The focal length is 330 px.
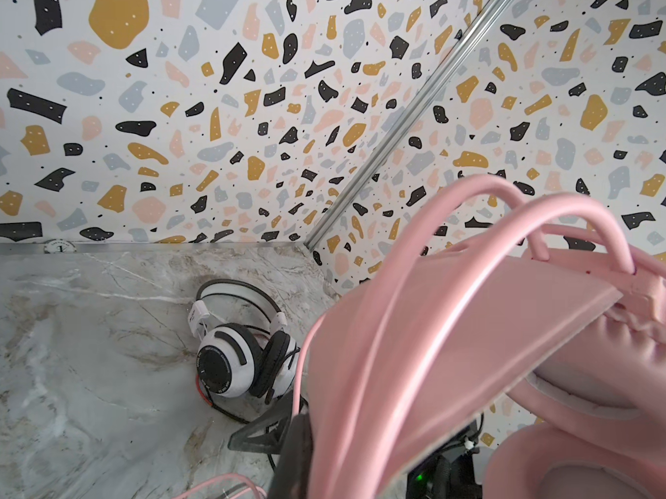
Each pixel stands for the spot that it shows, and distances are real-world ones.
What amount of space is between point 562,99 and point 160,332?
0.858m

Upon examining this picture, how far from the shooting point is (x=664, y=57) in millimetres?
604

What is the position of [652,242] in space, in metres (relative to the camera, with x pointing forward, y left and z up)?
(0.624, -0.590, 0.013)

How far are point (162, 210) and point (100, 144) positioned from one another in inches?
6.52

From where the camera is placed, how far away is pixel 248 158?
2.075 ft

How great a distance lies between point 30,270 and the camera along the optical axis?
445mm

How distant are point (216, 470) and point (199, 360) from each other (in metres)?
0.136

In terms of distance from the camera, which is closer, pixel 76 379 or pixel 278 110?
pixel 76 379

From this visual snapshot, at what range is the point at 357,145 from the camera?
81.1cm

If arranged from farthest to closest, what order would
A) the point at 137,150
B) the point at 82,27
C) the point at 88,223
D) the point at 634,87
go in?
the point at 634,87 → the point at 88,223 → the point at 137,150 → the point at 82,27

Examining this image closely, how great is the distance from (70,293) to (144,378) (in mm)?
155

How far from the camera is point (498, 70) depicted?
73.5 cm

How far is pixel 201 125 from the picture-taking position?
52.2 cm

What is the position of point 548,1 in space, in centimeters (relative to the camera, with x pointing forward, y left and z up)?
(68.0, -43.8, 47.2)

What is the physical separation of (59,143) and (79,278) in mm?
181

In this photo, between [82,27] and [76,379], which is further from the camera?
[76,379]

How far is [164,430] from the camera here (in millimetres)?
426

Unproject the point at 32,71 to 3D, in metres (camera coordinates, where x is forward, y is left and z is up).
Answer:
(0.350, 0.326, 0.181)

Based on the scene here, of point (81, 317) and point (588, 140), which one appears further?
point (588, 140)

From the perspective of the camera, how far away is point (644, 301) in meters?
0.117

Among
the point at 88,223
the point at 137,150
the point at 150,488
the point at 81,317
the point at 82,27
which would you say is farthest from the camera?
the point at 88,223

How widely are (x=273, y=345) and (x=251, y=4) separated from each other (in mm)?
453

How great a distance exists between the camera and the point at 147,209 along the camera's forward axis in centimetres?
57.9
